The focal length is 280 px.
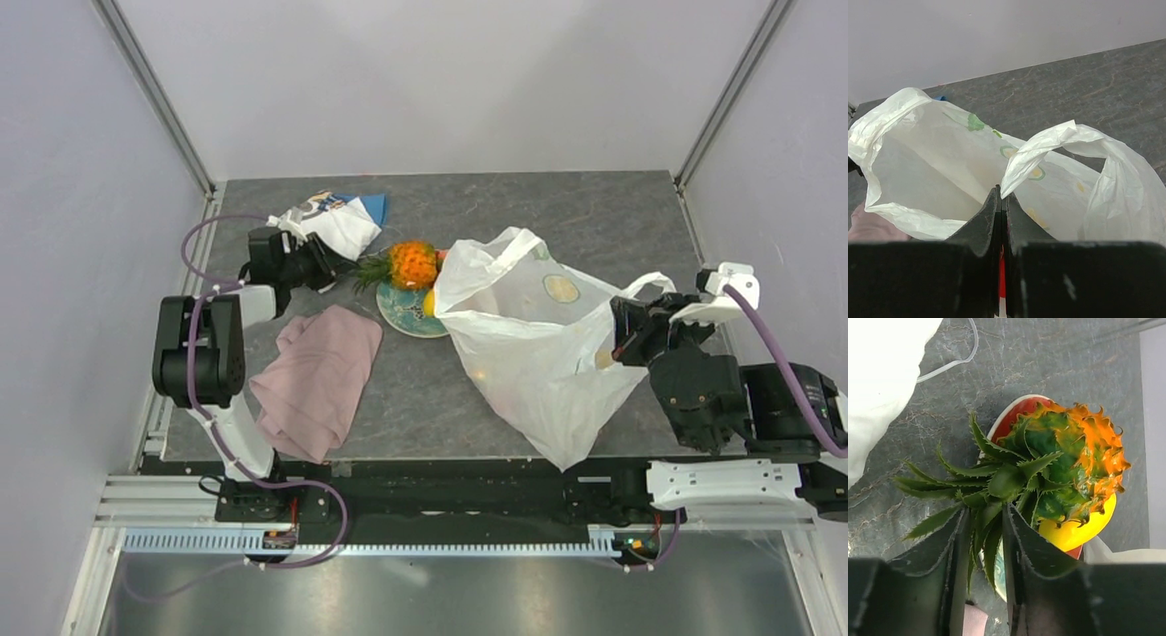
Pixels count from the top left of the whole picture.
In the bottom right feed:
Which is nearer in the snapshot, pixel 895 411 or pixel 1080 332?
pixel 895 411

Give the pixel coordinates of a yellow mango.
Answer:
(1074, 531)

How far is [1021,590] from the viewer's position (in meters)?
0.07

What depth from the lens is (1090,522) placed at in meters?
0.30

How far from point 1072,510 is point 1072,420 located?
63 millimetres

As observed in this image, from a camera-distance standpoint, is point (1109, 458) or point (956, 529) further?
point (1109, 458)

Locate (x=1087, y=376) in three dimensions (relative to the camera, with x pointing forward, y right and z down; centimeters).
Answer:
(46.0, 12.9, -16.3)

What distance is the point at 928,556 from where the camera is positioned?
0.08 m

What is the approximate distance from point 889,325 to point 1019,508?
0.12 m

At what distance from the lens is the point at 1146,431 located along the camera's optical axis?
2.652 ft

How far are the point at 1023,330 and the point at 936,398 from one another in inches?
6.30

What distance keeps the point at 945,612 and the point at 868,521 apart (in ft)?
0.43

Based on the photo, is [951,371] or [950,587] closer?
[950,587]

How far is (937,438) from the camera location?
0.22m

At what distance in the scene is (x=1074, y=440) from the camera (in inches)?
7.48

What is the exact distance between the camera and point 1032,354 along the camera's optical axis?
328mm

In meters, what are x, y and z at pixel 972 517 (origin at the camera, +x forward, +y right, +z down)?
(0.153, -0.019, 0.022)

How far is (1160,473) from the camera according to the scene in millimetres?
804
